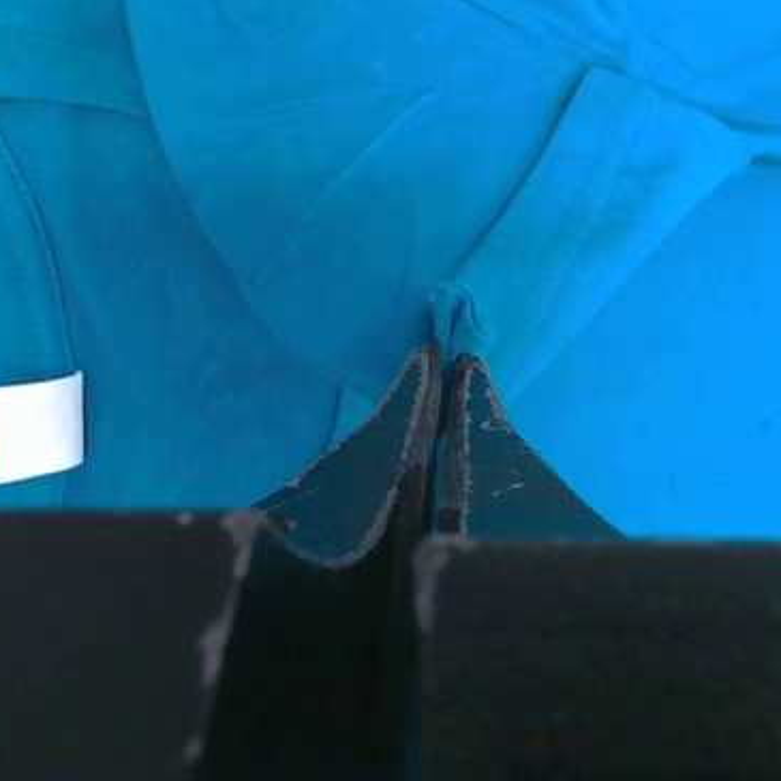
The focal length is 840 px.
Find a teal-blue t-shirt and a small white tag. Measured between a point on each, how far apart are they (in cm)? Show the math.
Teal-blue t-shirt: pixel (249, 123), depth: about 23.6 cm
Small white tag: pixel (35, 433), depth: about 21.4 cm
Difference in the image plane: about 9.7 cm
Depth difference = 23.6 - 21.4 = 2.2 cm
Total distance = sqrt(difference in the image plane^2 + depth difference^2) = sqrt(9.7^2 + 2.2^2) = 9.9 cm
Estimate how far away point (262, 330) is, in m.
0.248
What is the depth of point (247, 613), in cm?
3.8
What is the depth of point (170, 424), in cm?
23.8
